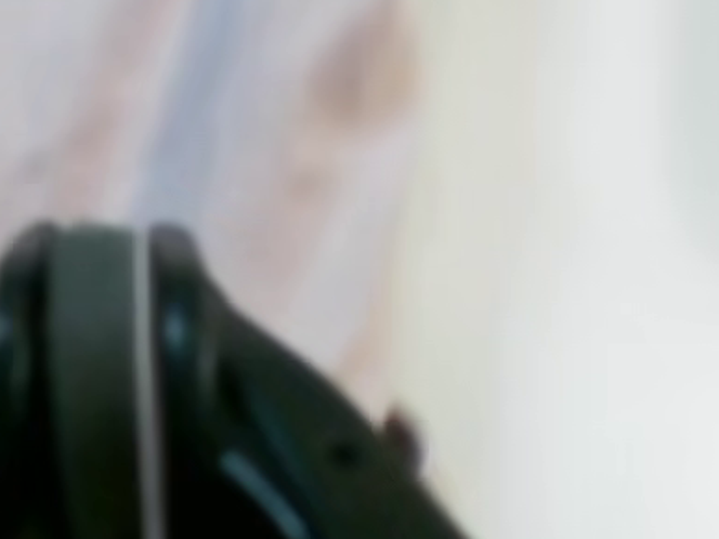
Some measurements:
| point x=431, y=112 depth (inches) | 8.7 |
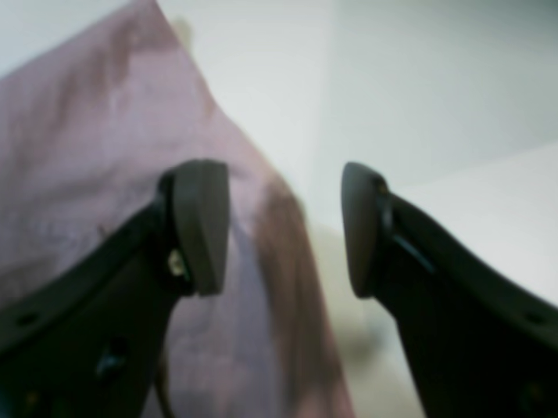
| the table @ x=434, y=87 depth (inches) | 6.2 |
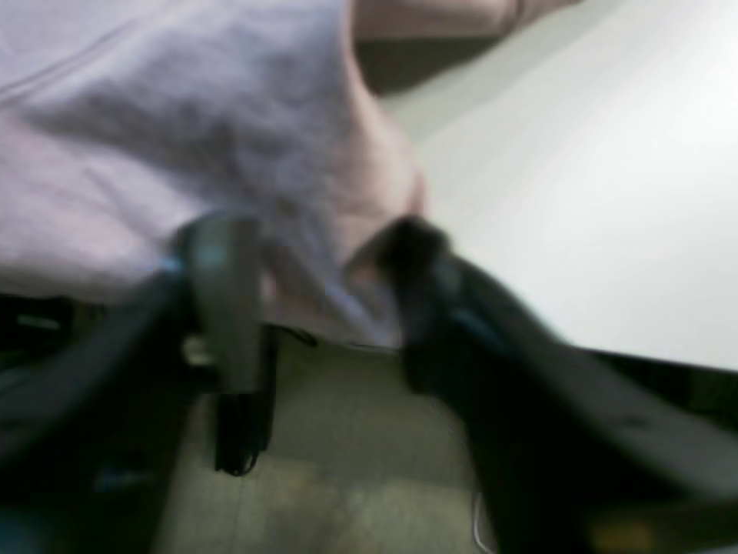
| the t-shirt @ x=102, y=138 depth (inches) | 4.1 |
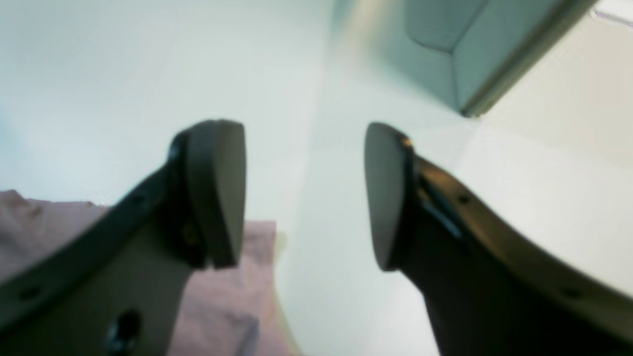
| point x=132, y=272 depth (inches) | 2.7 |
